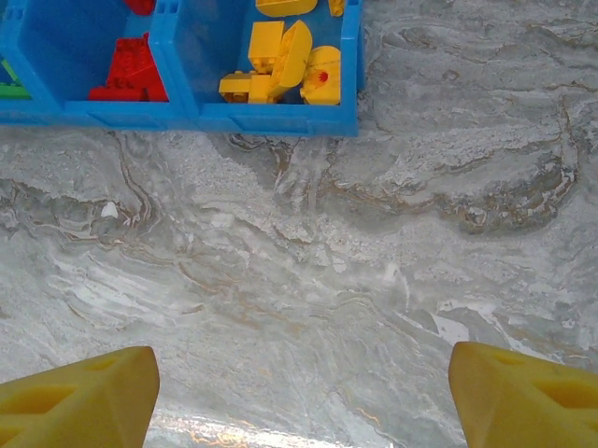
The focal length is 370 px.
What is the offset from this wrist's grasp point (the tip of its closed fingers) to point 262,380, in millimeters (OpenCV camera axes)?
(-36, 106, 237)

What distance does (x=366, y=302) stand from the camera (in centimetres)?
32.3

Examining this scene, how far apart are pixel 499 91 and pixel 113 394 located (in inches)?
14.68

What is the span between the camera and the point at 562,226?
300mm

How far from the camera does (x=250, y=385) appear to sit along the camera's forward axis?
0.331m

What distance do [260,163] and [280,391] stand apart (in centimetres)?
21.6

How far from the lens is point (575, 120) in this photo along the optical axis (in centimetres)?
31.2

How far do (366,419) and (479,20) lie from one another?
38.2 cm

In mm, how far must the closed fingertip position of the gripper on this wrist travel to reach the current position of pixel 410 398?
253

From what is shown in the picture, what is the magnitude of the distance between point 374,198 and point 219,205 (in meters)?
0.154

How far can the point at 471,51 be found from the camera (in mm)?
342

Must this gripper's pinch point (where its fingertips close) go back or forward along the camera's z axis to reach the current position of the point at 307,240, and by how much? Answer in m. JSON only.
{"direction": "forward", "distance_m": 0.251}

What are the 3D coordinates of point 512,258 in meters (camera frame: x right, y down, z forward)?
(0.178, 0.028, 0.304)

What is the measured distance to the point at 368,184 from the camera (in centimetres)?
34.1

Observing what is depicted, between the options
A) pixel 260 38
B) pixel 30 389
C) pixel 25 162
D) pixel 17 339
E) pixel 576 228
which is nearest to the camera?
pixel 30 389

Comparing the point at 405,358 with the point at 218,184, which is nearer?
the point at 405,358

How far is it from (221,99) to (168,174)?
0.100m

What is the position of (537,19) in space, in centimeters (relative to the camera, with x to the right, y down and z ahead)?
(22.0, -19.0, 33.5)

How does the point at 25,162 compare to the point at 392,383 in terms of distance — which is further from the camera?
the point at 25,162

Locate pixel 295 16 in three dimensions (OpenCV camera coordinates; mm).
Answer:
(-5, -221, 385)

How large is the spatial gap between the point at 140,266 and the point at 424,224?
0.284 meters

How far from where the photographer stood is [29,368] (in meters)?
0.383

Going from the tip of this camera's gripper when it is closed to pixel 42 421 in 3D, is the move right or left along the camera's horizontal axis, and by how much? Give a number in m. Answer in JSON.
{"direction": "left", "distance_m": 0.043}

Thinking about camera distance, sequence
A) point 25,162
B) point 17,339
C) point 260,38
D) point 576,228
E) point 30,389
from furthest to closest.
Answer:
point 25,162 > point 17,339 > point 260,38 > point 576,228 > point 30,389

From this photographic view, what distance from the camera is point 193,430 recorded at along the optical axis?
335 millimetres

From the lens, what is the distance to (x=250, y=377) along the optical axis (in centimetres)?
33.3

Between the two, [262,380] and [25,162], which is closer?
[262,380]
